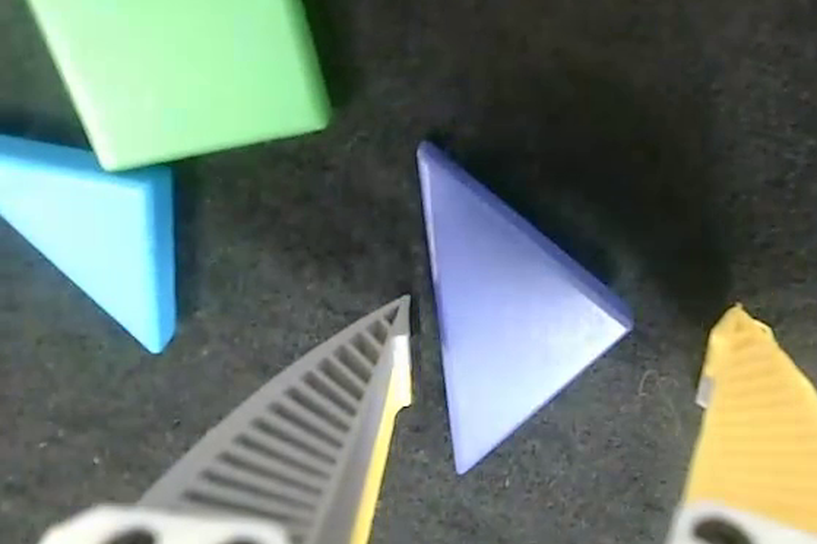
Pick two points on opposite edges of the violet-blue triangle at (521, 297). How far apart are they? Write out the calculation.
True size ≈ 3.2 cm
Edges: (437, 308), (607, 287)
Apparent size = √((607 - 437)² + (308 - 287)²) = 171 px
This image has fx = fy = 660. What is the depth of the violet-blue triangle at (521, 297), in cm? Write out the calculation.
Depth = focal length × true size / apparent size = 660 × 3.2 / 171 = 12.4 cm
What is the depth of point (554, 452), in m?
0.149
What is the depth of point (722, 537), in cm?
7.4
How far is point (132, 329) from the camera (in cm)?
12.0
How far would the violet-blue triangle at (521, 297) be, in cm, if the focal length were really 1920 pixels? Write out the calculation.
Depth = focal length × true size / apparent size = 1920 × 3.2 / 171 = 35.9 cm
